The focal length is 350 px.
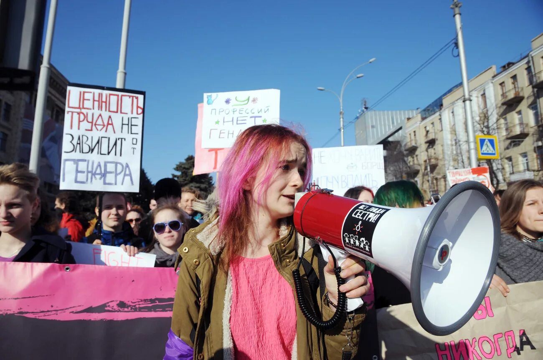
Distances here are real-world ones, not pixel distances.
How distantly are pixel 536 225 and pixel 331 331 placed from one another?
6.26ft

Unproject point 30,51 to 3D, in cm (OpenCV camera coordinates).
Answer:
(-123, -66, 179)

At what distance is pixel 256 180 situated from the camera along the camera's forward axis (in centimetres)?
147

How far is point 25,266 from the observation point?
1992 mm

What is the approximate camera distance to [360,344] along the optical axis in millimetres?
1785

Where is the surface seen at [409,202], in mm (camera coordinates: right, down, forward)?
(856, 137, 2176)

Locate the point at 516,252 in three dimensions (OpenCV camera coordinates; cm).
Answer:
(159, 47, 227)

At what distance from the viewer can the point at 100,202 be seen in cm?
309

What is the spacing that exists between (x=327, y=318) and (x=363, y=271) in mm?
237

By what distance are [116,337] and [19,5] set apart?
6.05 ft

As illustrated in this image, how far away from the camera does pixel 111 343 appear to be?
1.98 meters

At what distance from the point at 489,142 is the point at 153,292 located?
870 cm

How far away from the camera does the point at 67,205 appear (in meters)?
4.67

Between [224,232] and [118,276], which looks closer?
[224,232]

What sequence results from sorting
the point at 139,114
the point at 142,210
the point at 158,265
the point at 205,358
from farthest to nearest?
the point at 142,210 > the point at 139,114 > the point at 158,265 > the point at 205,358

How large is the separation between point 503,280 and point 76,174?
3.38m

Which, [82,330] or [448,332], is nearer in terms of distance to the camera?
[448,332]

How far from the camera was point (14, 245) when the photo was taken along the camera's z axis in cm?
215

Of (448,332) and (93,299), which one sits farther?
(93,299)

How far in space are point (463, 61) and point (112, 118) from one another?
30.0 feet

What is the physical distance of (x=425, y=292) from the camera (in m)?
1.06

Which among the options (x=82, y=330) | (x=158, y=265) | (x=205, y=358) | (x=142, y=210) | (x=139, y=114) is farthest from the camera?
(x=142, y=210)

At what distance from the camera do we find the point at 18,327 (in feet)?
6.23
